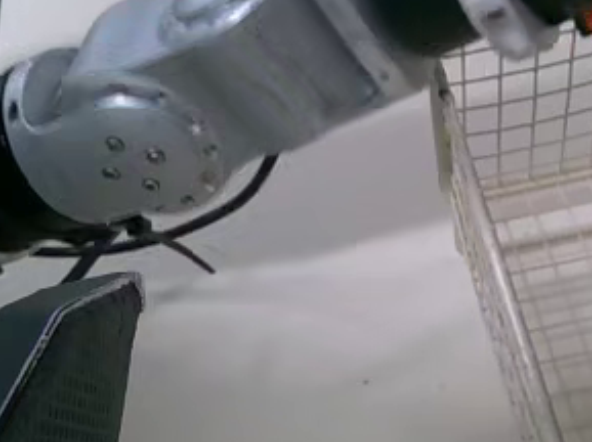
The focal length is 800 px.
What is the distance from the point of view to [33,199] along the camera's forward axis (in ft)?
0.84

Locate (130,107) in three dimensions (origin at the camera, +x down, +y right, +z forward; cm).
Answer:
(-3.0, -4.5, 22.1)

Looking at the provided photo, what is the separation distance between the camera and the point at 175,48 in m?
0.21

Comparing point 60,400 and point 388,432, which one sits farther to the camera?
point 388,432

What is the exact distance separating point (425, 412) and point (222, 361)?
0.09 meters

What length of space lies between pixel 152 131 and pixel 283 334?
145 mm

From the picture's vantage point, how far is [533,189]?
1.184ft

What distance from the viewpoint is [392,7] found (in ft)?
0.66

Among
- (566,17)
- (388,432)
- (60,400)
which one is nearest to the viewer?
(60,400)

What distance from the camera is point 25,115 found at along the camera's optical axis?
0.24m

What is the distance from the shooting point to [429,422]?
0.30 meters

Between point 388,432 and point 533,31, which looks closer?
point 533,31

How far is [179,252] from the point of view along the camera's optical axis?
387 millimetres

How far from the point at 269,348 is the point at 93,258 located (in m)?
0.09

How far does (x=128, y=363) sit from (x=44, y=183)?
6.46 inches

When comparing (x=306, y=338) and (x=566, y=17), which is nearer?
(x=566, y=17)

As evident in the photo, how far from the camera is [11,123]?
0.24 metres

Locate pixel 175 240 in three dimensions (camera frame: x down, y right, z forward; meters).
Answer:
(0.009, -0.055, 0.371)

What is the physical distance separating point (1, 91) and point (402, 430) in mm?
185

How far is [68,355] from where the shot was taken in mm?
79

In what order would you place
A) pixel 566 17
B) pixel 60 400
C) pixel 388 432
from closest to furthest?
1. pixel 60 400
2. pixel 566 17
3. pixel 388 432

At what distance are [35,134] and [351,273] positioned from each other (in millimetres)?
162

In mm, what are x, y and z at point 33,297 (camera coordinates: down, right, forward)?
(8, -27, 85)
